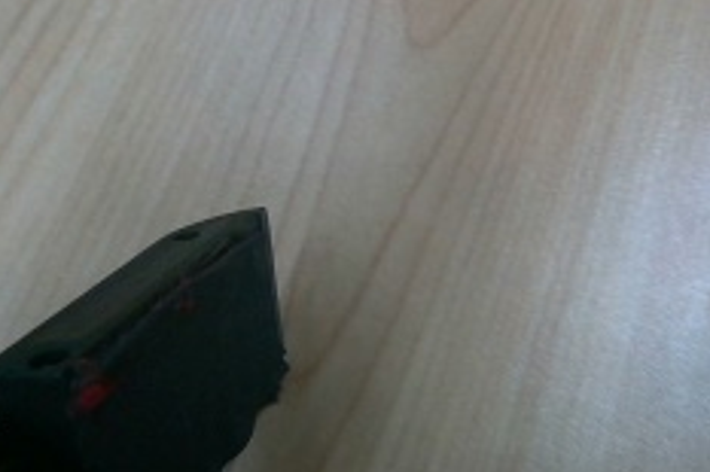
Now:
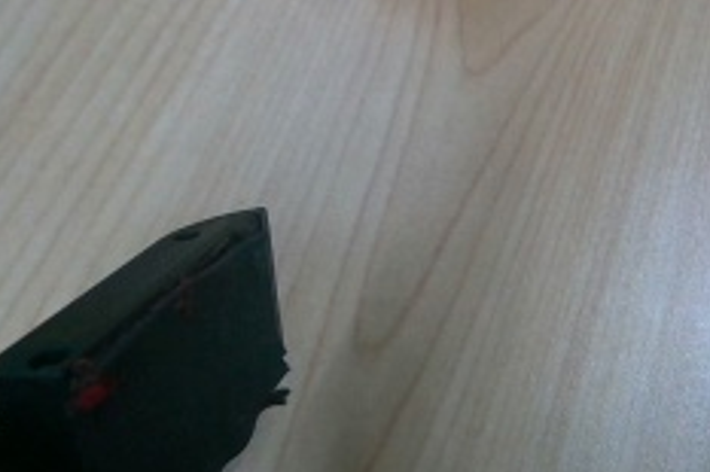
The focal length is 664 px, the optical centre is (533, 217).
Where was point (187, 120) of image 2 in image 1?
[74, 100]
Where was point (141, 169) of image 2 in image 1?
[17, 160]
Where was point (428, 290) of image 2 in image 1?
[363, 307]
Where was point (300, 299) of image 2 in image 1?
hidden
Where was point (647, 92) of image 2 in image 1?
[620, 72]
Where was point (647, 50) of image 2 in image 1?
[621, 21]
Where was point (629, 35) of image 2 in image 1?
[600, 2]
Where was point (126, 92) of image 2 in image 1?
out of view
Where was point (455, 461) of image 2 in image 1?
out of view
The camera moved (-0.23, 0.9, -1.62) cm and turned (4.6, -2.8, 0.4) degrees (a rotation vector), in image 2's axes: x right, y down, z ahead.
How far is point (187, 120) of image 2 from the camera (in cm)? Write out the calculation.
Same point in image 1: (74, 100)
Lens distortion: small
With the camera's turn undone = (74, 100) rotated by (-4.6, 2.8, -0.4) degrees = (124, 160)
Disparity in x = 124 − 187 = -63 px
Pixels from centre = 124 − 533 = -409 px
Depth = (focal length × move right − pixels from centre × move ahead) ÷ disparity = (664 × (-0.23) − (-409) × (-1.62)) ÷ (-63) = (-152.72 − 662.58) ÷ (-63) = -815.3 ÷ (-63) = 12.9 cm
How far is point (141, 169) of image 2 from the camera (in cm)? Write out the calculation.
Same point in image 1: (17, 160)
Lens distortion: small
With the camera's turn undone = (17, 160) rotated by (-4.6, 2.8, -0.4) degrees = (69, 218)
Disparity in x = 69 − 141 = -72 px
Pixels from centre = 69 − 533 = -464 px
Depth = (focal length × move right − pixels from centre × move ahead) ÷ disparity = (664 × (-0.23) − (-464) × (-1.62)) ÷ (-72) = (-152.72 − 751.68) ÷ (-72) = -904.4 ÷ (-72) = 12.6 cm
